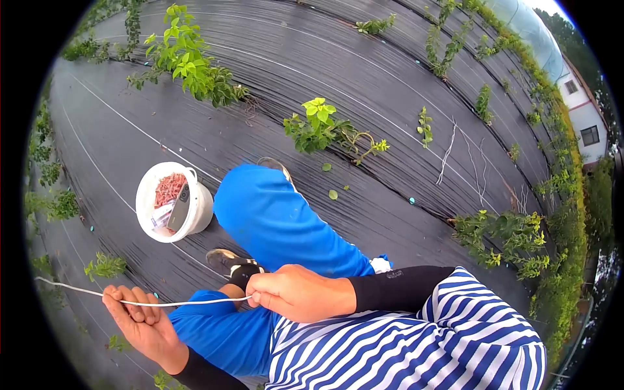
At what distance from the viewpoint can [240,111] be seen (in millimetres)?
739

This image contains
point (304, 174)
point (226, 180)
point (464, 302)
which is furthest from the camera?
point (304, 174)

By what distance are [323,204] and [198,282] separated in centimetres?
61.5

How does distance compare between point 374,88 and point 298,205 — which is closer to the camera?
point 298,205

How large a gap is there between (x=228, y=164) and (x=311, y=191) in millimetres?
352

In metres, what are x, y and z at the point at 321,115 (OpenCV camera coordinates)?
(-0.007, -0.182, 0.410)

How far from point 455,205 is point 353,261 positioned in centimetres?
80.1

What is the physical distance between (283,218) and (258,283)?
11.4 cm

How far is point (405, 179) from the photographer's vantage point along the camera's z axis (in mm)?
857

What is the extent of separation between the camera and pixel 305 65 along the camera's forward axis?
82.3 centimetres

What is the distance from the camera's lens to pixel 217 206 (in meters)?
0.30

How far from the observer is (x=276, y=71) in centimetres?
78.3

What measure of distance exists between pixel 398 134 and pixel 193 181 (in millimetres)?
876

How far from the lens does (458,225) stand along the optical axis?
2.522 ft

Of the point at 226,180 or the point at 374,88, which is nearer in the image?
the point at 226,180

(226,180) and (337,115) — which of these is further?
(337,115)

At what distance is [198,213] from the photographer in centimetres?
51.6

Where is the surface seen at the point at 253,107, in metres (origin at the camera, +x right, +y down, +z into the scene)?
(-0.306, -0.386, 0.747)

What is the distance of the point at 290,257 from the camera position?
1.023ft

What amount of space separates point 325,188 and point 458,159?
0.79 metres

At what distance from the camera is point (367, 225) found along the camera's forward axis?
81.7 cm

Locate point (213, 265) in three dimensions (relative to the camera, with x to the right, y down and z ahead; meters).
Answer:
(-0.419, 0.252, 0.634)

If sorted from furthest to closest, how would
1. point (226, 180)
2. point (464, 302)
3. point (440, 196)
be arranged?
point (440, 196), point (226, 180), point (464, 302)
